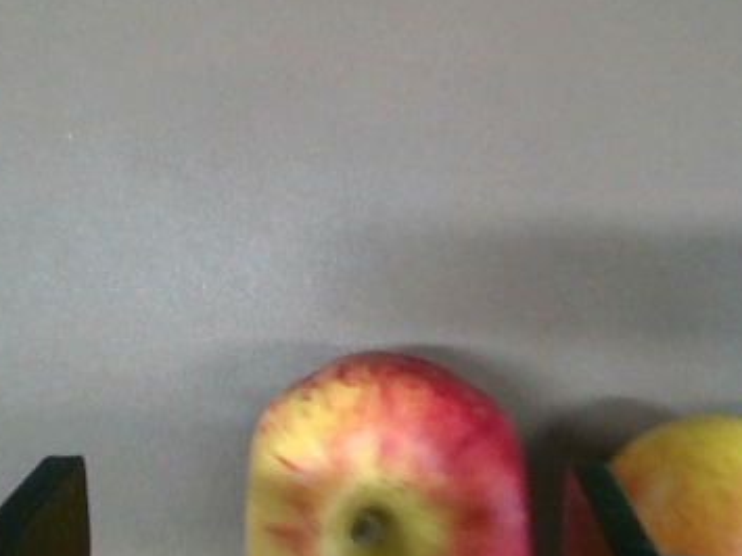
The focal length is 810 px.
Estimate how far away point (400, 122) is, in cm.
24.1
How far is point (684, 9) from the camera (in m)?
0.24
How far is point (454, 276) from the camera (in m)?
0.23
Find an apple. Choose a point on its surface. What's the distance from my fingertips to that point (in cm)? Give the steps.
Where the fingertips would meet: pixel (325, 503), depth ~ 16.4 cm
Apple: pixel (385, 500), depth ~ 17.2 cm
Forward = object depth - fingertip depth = 17.2 - 16.4 = 0.8 cm
Right of the fingertips ~ 1.2 cm
Down from the fingertips ~ 0.2 cm
Distance = sqrt(forward**2 + right**2 + down**2) = sqrt(0.8**2 + 1.2**2 + 0.2**2) = 1.5 cm
